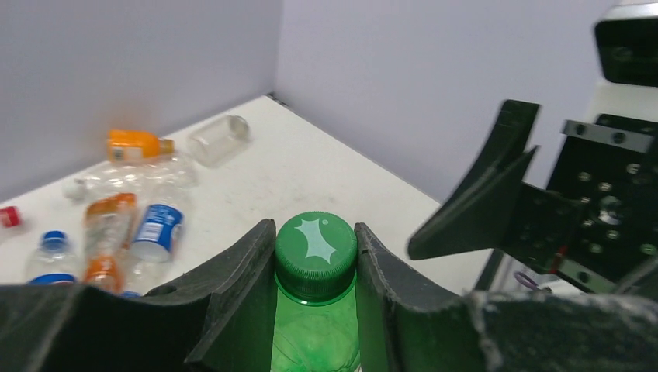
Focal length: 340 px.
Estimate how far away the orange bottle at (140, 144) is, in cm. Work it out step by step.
True span: about 5.8 cm
Opposite edges: (140, 131), (140, 160)
Span in pixels = 160 - 131 = 29 px
Depth = focal length * true span / span in pixels = 340 * 5.8 / 29 = 68.0 cm
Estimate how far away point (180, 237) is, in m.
0.577
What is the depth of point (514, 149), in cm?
21.0
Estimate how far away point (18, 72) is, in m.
0.485
